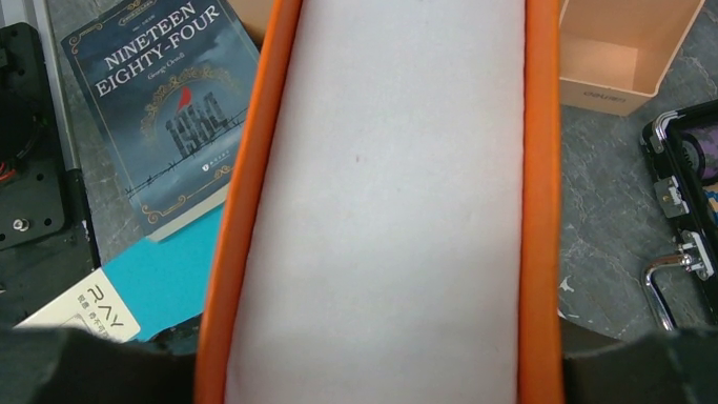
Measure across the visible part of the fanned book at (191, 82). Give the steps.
Physical span ~ 14.3 cm
Edge pixels: (103, 137), (253, 44)
Span in the image = sqrt((253 - 103)**2 + (137 - 44)**2) = 176 px
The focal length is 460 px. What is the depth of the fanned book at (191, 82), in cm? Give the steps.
Depth = focal length * physical span / span in the image = 460 * 14.3 / 176 = 37.4 cm
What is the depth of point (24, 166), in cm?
38.1
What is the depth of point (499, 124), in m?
0.077
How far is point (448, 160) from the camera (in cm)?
7.6
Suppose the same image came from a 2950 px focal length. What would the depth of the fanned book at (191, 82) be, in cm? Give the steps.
Depth = focal length * physical span / span in the image = 2950 * 14.3 / 176 = 239.7 cm
